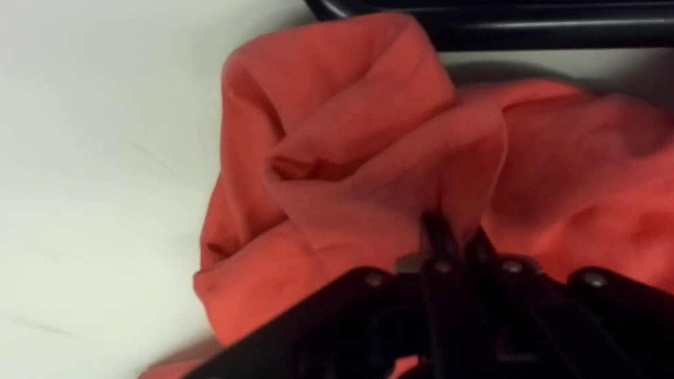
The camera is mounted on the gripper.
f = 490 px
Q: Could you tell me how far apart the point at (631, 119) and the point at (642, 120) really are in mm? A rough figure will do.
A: 4 millimeters
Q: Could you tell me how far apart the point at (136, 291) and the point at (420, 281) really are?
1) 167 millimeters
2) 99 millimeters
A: 1
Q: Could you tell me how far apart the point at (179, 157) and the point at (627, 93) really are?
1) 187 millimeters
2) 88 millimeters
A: 1
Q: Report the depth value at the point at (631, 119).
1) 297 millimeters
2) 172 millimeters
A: 2
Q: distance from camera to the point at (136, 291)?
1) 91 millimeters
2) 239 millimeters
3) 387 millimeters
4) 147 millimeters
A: 2
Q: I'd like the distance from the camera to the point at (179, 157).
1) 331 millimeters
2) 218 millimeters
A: 2
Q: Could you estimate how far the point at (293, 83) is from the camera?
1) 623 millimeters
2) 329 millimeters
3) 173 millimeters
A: 3
